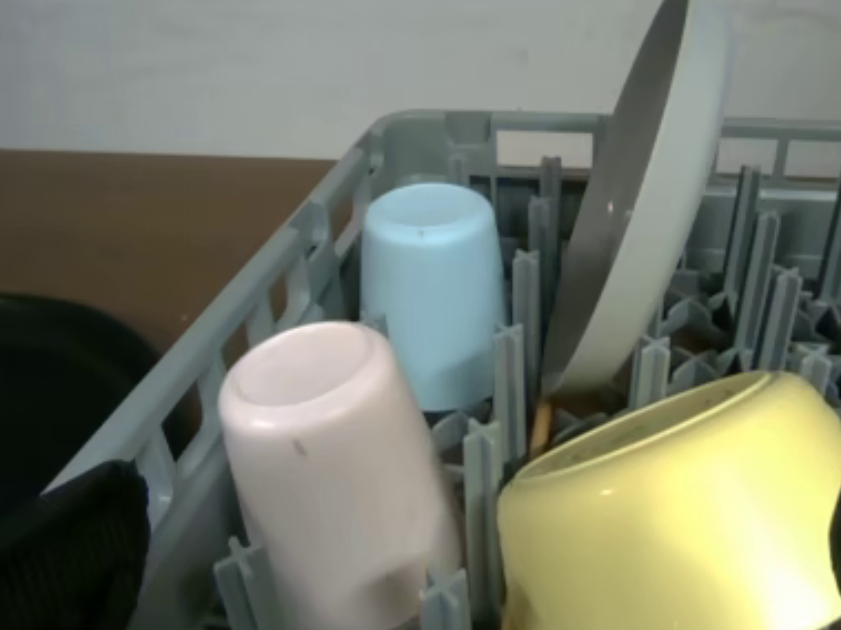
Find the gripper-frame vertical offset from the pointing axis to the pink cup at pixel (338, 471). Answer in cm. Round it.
down 8
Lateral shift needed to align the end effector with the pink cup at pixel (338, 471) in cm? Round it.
left 4
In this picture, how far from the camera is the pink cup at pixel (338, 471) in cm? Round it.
21
